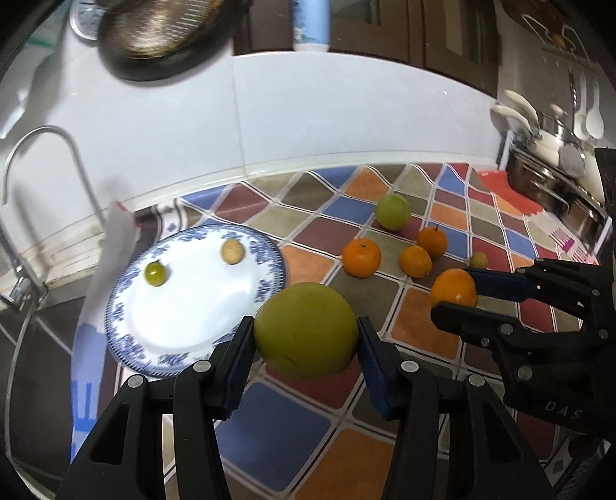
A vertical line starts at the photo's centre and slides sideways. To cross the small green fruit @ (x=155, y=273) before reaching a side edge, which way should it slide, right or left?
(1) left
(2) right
1
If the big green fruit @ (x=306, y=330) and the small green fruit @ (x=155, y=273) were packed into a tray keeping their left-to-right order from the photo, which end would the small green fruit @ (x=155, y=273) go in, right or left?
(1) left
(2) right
1
